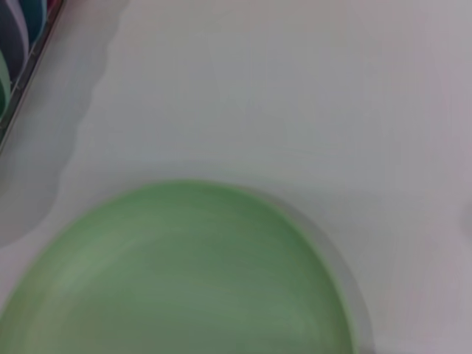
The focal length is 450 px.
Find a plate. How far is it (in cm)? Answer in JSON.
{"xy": [177, 273], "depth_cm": 26.0}
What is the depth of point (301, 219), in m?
0.257
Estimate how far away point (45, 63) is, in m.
0.384
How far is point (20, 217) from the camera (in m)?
0.314
